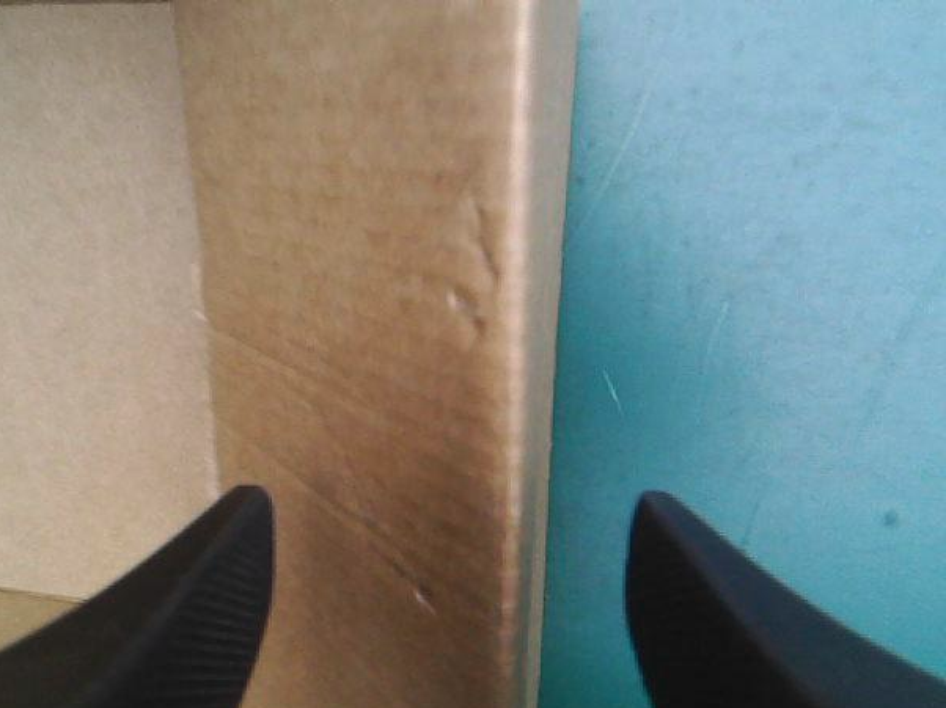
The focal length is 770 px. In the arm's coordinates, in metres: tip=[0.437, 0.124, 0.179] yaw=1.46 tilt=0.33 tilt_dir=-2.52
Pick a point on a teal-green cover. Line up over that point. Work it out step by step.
Teal-green cover: at (751, 330)
Where the gripper would land: (521, 422)
Offset right in the image ≈ 0.057 m
Offset up in the image ≈ 0.028 m
Image right, in the arm's axes = (cos(yaw), sin(yaw)) = (cos(1.46), sin(1.46)) = (0.111, 0.994)
Image up, in the arm's axes = (-sin(yaw), cos(yaw)) = (-0.994, 0.111)
Move = offset right × image right + offset up × image up = 0.057 × (0.111, 0.994) + 0.028 × (-0.994, 0.111) = (-0.022, 0.060) m
Goal = tip + move = (0.437, 0.124) + (-0.022, 0.060) = (0.415, 0.184) m
Distance to move = √((-0.022)² + 0.060²) = 0.064 m
Lined up to begin with (within 0.02 m)? 0.064 ≥ 0.02, so no
